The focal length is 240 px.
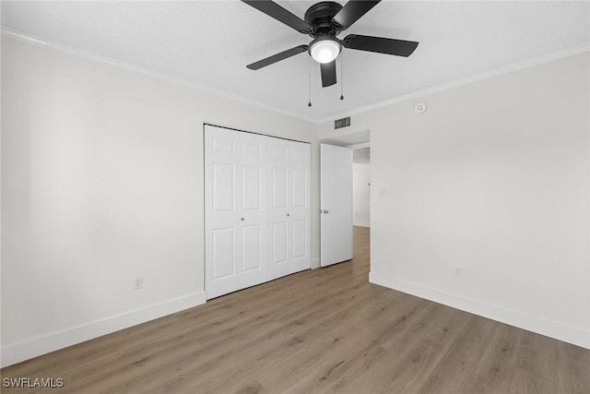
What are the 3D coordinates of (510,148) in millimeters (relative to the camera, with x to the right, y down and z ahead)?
(2085, -473, 2371)

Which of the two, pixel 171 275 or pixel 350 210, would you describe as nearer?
pixel 171 275

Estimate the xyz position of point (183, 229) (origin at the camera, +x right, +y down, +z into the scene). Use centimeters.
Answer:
(-122, 35, 269)

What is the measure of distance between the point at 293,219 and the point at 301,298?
1.22 meters

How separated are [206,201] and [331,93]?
6.50ft

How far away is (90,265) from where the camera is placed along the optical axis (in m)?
2.15

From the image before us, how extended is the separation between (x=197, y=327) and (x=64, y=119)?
7.05 feet

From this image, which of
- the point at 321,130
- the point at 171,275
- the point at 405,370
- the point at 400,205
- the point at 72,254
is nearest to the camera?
the point at 405,370

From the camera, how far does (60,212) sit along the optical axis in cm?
202

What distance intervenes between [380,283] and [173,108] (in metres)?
3.32

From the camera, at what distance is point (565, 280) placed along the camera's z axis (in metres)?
2.12

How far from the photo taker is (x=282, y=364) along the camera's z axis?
181cm

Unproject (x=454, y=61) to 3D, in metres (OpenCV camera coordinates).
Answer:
(1.49, -1.26, 2.28)

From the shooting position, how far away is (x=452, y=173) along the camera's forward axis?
108 inches

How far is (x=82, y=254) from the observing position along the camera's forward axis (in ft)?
6.95

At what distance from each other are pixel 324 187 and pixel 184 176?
7.20 feet

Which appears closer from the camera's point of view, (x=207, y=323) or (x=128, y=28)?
(x=128, y=28)

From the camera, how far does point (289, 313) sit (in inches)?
101

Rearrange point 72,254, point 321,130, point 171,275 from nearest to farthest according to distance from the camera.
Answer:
point 72,254, point 171,275, point 321,130

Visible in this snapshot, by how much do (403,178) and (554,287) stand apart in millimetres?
1682

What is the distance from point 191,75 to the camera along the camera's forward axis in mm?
2533

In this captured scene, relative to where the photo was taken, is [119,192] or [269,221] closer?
[119,192]

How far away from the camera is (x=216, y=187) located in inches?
116
